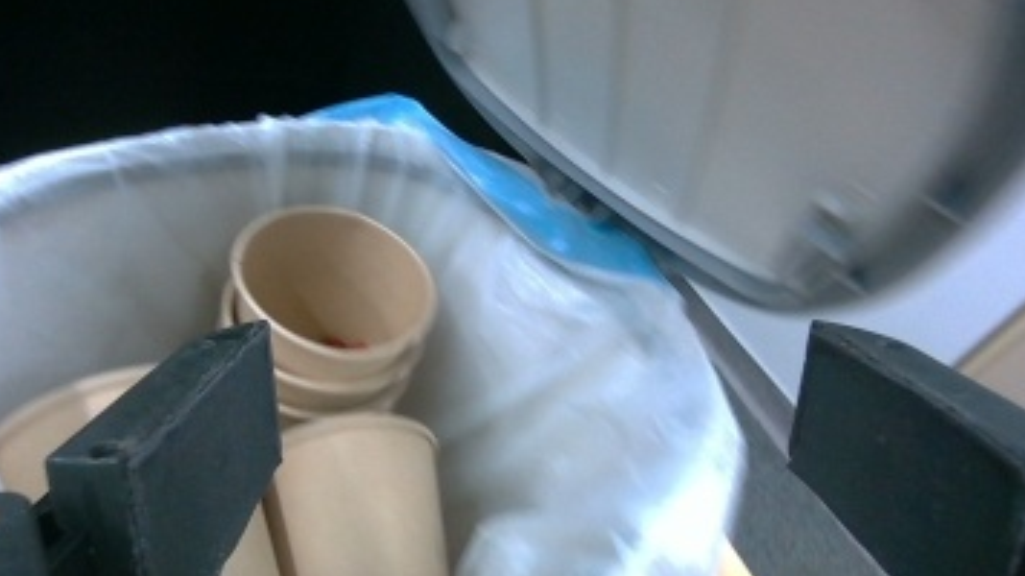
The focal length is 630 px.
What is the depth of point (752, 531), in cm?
128.7
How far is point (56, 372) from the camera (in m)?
0.208
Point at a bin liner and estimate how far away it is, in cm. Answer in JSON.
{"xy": [50, 275], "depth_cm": 18.8}
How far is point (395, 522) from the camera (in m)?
0.204
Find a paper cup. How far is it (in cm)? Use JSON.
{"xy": [349, 505], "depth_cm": 20.1}
